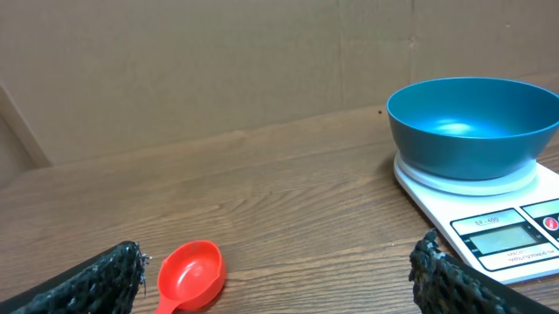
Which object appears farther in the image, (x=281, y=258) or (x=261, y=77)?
(x=261, y=77)

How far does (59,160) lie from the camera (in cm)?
60.4

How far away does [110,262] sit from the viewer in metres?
0.079

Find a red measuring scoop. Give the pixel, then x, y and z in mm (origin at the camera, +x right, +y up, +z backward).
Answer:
[189,275], at (-92, -119, -285)

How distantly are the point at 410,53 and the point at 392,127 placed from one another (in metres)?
0.323

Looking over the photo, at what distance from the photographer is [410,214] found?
1.067 feet

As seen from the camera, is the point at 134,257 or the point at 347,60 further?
the point at 347,60

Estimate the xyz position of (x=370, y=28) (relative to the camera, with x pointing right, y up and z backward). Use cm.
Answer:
(17.2, 24.8, -54.1)

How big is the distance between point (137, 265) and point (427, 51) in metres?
0.639

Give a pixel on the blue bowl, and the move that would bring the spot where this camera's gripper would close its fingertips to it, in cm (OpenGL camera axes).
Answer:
(472,126), offset (25.6, 7.4, -27.9)

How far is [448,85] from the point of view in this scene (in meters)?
0.378

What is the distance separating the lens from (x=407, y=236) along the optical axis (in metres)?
0.299

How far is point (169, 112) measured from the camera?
579mm

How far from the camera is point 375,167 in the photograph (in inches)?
16.27

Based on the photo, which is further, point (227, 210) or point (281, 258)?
point (227, 210)

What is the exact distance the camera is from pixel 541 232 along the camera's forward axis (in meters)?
0.256

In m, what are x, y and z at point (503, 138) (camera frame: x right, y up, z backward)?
(0.196, 0.017, -0.248)

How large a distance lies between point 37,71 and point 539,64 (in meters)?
1.009

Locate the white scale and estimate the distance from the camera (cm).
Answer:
[498,231], 26.3 cm

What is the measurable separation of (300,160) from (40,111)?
0.522m
